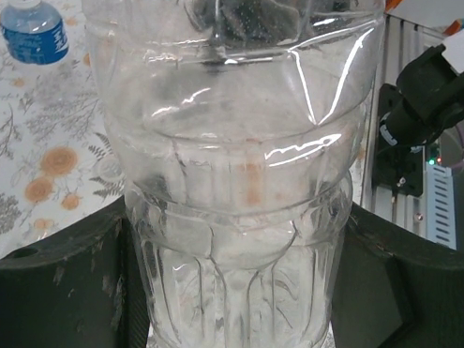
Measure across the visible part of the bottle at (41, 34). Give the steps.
Actual size ≈ 6.4 cm
Opposite edges: (7, 48), (63, 27)
Size in the image = sqrt((63 - 7)^2 + (48 - 27)^2) = 60 px
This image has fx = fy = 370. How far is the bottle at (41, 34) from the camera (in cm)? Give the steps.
Depth = focal length * actual size / size in the image = 370 * 6.4 / 60 = 39.5 cm
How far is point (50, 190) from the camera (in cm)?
41.7
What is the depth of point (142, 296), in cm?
11.1
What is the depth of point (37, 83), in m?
0.497
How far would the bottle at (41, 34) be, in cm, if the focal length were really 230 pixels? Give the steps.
Depth = focal length * actual size / size in the image = 230 * 6.4 / 60 = 24.5 cm
